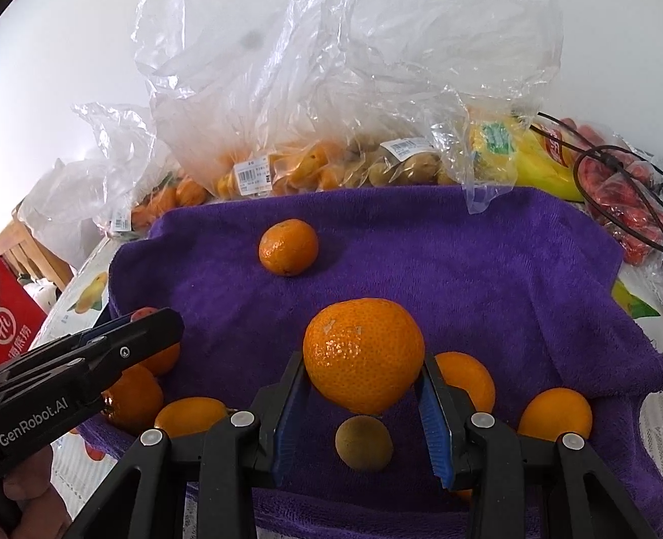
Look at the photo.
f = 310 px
I'd like the distance from the camera to point (x=557, y=359).
A: 20 cm
B: 12 cm
C: 36 cm
D: 7 cm
Answer: B
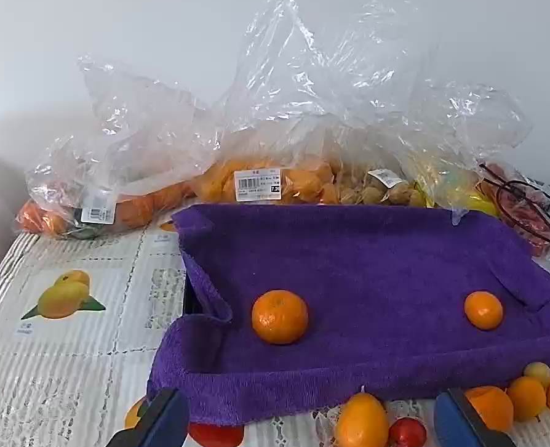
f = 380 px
I'd like the distance from the camera to point (x=444, y=68).
A: 12 cm
B: 49 cm
C: 24 cm
Answer: B
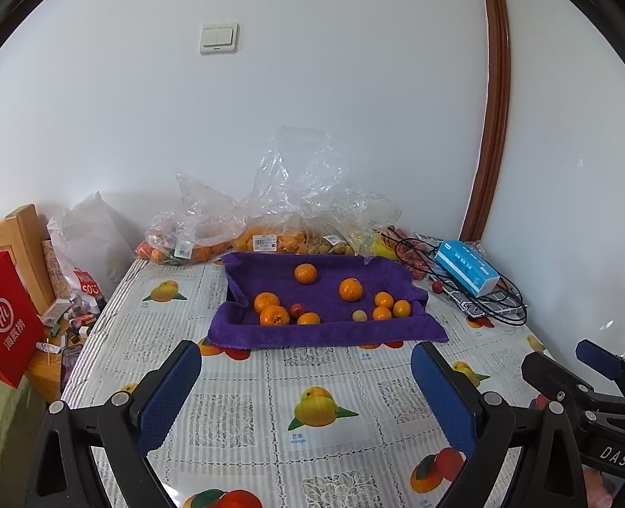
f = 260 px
I'd like the distance from the camera to point (x=498, y=332).
A: 79 cm
B: 42 cm
Answer: B
